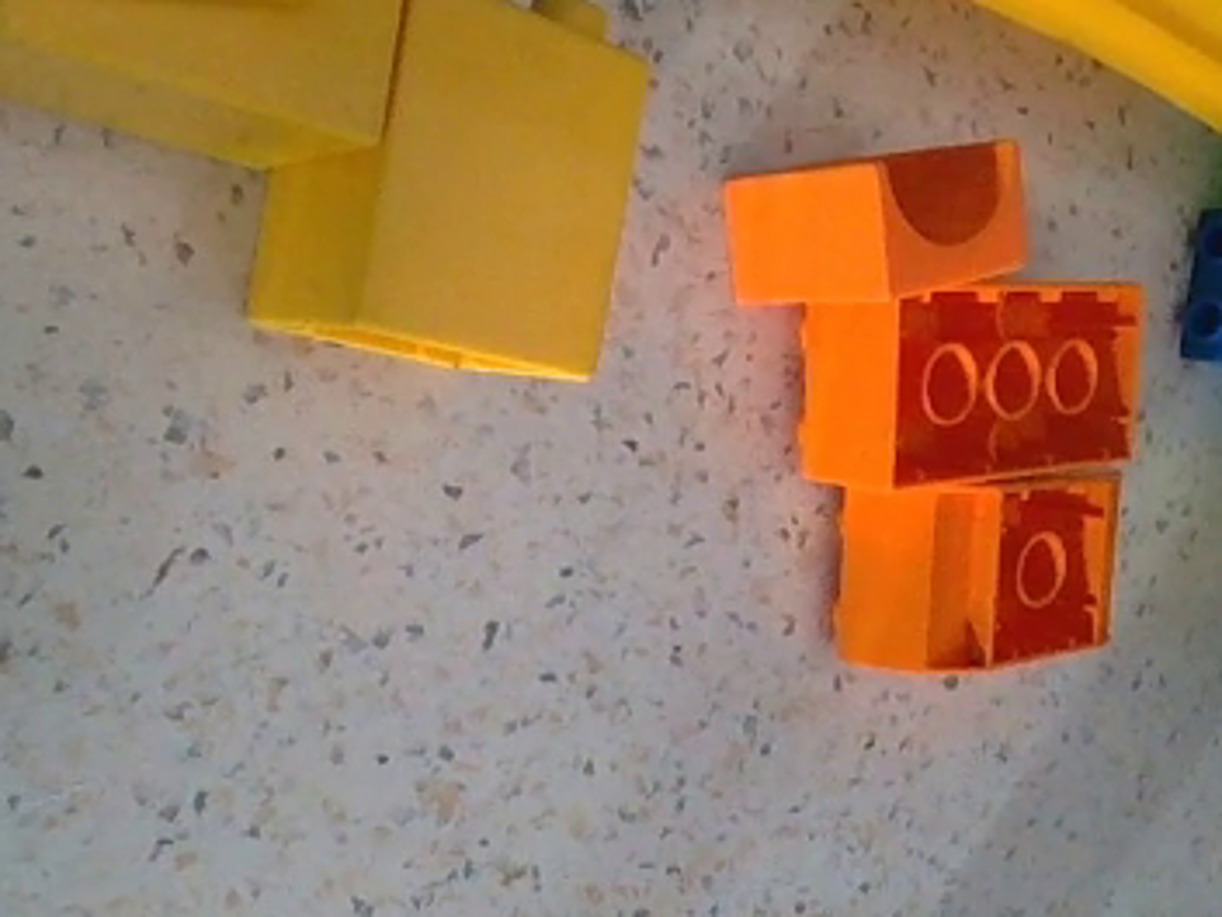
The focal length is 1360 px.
The estimated width of the small orange lego at pixel [893, 224] is 2.0 cm.
Based on the photo, the length of the small orange lego at pixel [893, 224] is estimated at 4.3 cm.
The range from the camera to the small orange lego at pixel [893, 224] is 18.5 cm.
